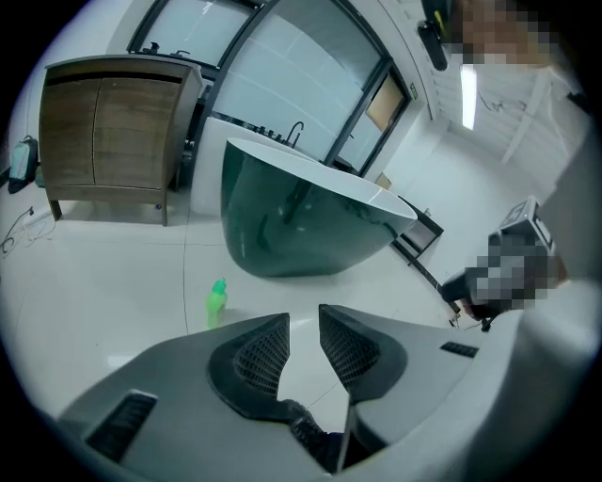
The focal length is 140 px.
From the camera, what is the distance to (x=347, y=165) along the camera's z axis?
212.9 cm

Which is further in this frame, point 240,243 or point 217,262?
point 217,262

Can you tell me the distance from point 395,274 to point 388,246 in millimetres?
1062

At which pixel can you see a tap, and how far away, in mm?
[293,133], 1326 mm

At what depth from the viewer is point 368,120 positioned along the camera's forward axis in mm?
1666

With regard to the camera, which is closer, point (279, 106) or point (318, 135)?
point (279, 106)

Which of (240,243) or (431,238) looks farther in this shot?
(431,238)

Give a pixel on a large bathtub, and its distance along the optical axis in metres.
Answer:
(302, 226), 0.442 metres

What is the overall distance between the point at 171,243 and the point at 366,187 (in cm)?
139.2

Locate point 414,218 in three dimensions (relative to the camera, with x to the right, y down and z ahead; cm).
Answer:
(67.4, -11.8, 72.2)

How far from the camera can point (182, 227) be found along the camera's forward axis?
2.081ft

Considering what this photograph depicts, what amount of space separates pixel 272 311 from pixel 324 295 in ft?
1.072

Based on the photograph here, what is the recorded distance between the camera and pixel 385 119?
1729mm

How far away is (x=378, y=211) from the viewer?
50.1cm

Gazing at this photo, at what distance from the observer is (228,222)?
50.4 centimetres

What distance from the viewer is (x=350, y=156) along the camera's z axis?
2025 mm

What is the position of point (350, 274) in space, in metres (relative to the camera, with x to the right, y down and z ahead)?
(0.371, 0.277, 1.044)

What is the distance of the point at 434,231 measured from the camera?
174.8 cm

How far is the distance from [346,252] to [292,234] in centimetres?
32.5

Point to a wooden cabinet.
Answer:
(112, 133)
